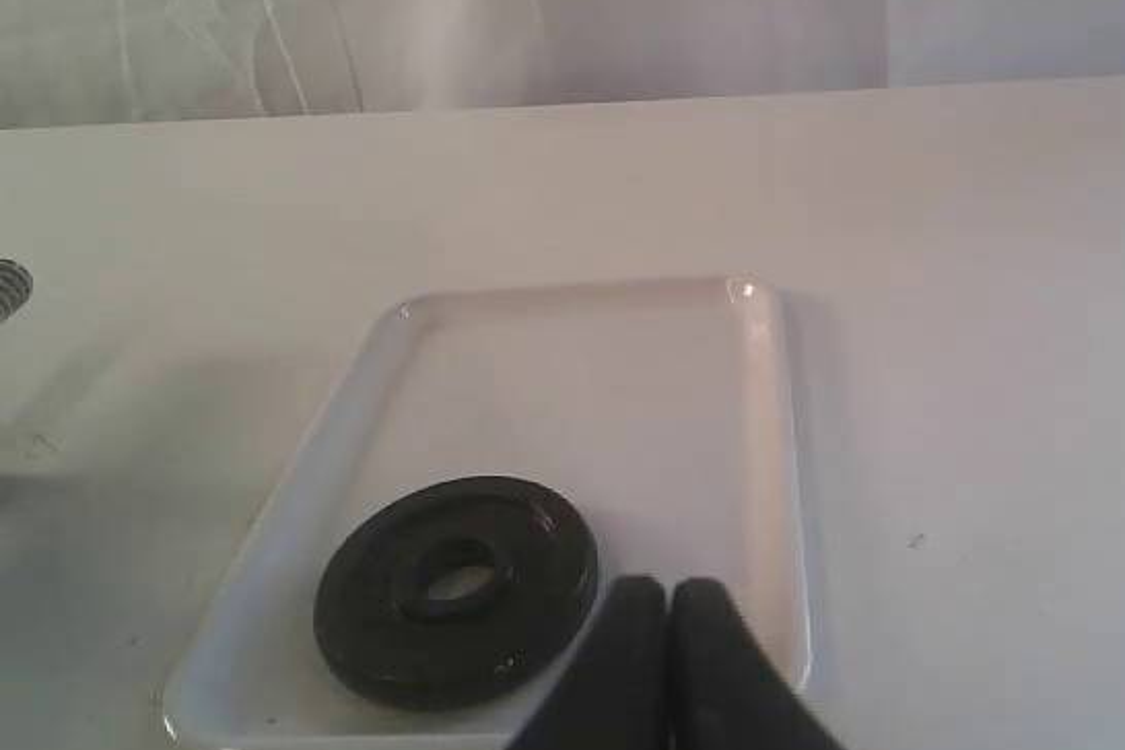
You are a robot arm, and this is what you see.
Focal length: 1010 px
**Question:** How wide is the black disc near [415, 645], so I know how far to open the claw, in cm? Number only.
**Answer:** 9

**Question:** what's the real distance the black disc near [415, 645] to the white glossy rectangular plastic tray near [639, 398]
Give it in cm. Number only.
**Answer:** 14

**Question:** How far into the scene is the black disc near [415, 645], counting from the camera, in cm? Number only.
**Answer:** 31

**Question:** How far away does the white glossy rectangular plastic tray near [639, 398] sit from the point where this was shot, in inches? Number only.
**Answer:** 16

